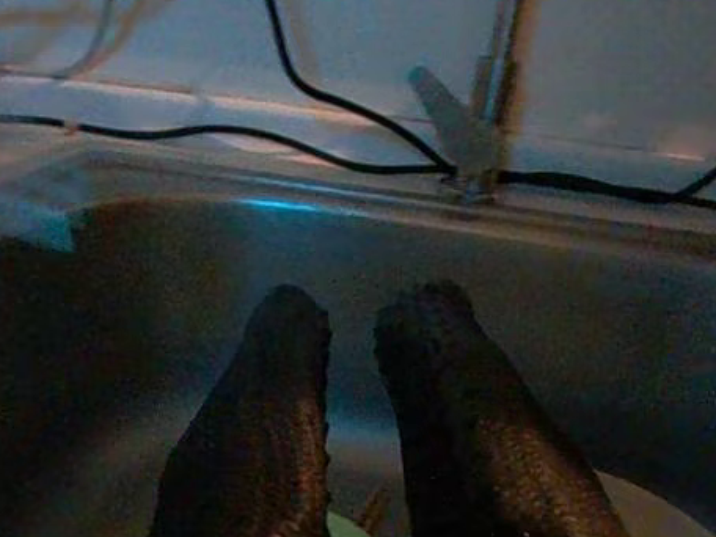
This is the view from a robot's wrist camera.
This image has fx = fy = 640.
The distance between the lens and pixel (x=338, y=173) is 17.3 inches.
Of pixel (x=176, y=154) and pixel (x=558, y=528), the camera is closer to pixel (x=558, y=528).
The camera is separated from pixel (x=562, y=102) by 17.6 inches.
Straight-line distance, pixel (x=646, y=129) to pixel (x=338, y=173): 8.4 inches.
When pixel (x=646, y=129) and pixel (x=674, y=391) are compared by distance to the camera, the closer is pixel (x=674, y=391).
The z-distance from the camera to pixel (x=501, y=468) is 2.5 inches.
